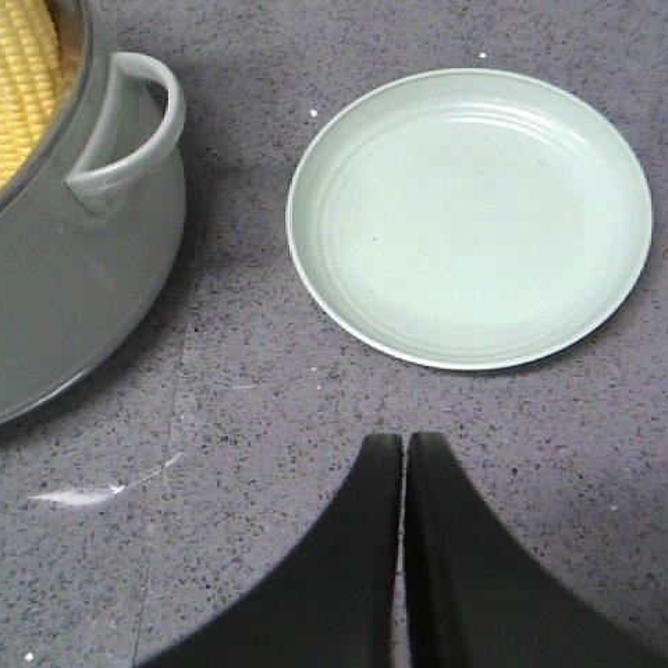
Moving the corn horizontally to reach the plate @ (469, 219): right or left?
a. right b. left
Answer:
a.
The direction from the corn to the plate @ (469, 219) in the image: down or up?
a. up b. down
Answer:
b.
